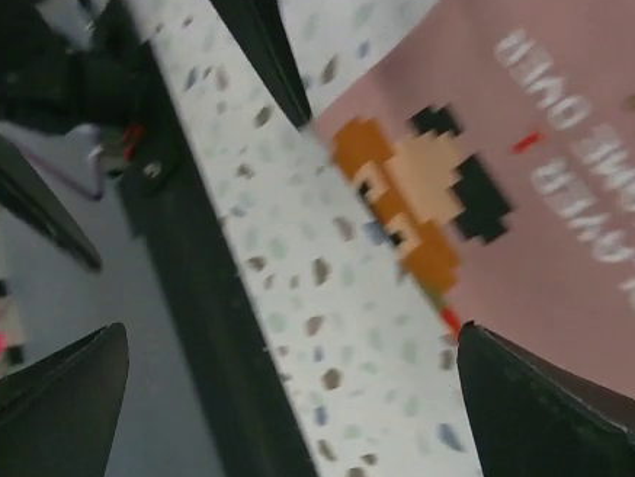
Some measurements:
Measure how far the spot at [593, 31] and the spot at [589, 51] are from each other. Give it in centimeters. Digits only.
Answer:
0.9
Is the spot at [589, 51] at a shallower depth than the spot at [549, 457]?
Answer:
Nope.
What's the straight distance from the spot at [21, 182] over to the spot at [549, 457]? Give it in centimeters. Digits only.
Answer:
16.4
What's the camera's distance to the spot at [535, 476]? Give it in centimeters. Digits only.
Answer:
10.2
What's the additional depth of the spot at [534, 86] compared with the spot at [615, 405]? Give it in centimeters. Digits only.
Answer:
17.7
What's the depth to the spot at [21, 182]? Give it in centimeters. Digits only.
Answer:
17.6
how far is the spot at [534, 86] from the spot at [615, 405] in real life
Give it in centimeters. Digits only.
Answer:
20.8
